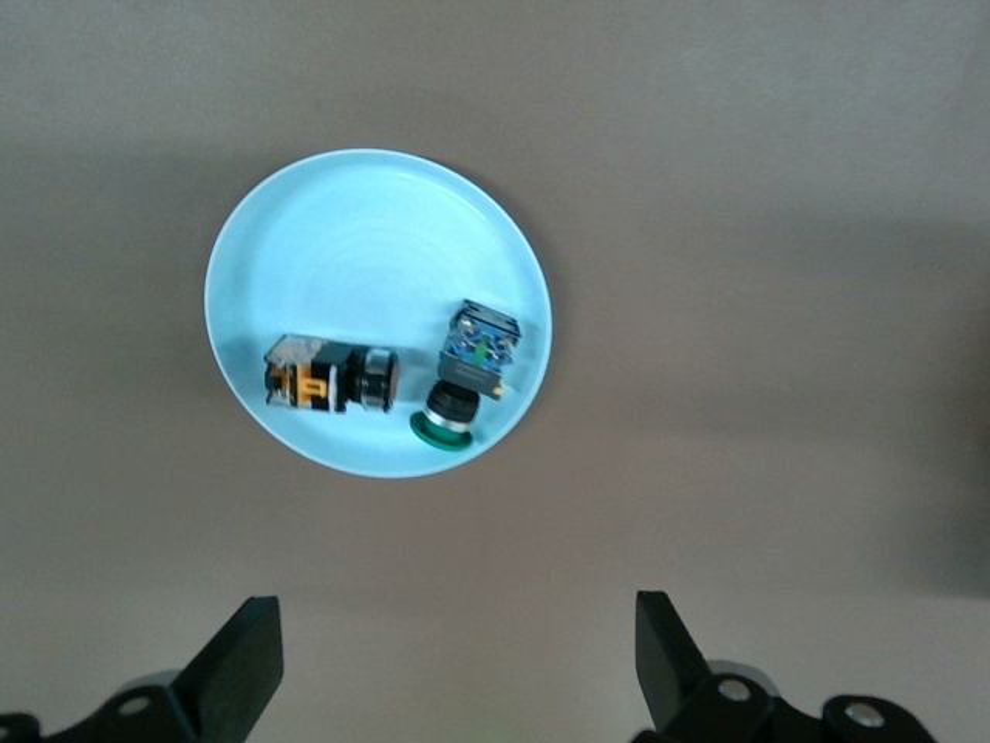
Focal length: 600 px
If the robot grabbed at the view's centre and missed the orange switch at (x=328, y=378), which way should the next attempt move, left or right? left
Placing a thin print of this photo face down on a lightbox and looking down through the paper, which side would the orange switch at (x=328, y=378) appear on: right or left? right
